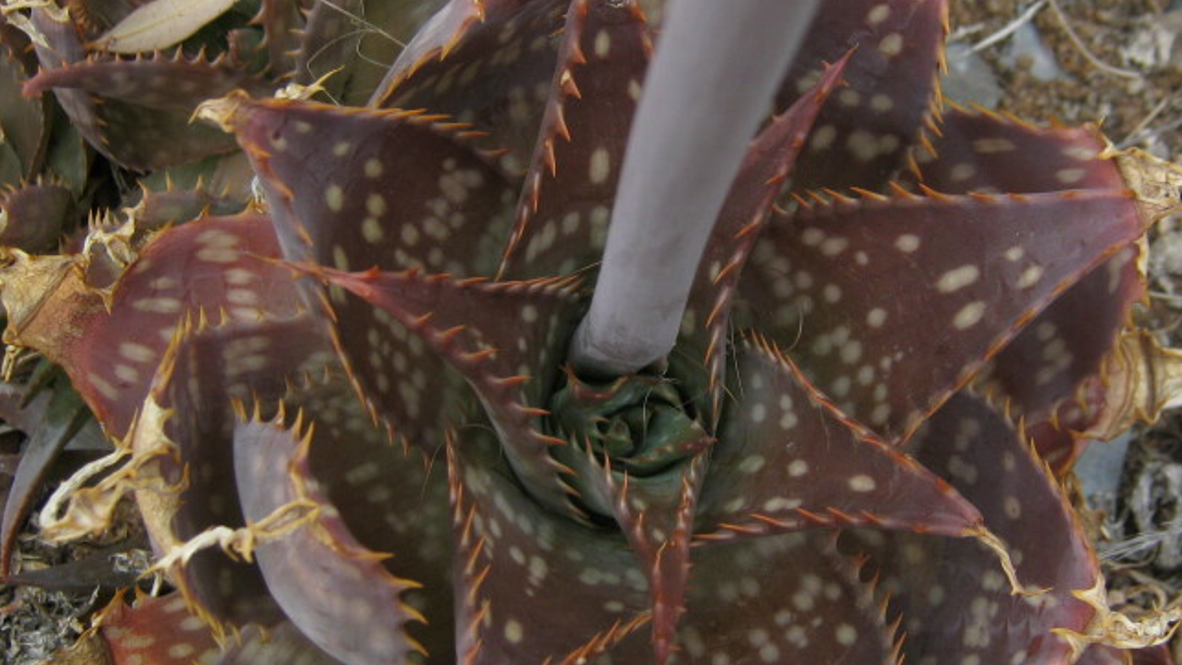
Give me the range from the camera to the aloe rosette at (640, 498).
0.45 meters
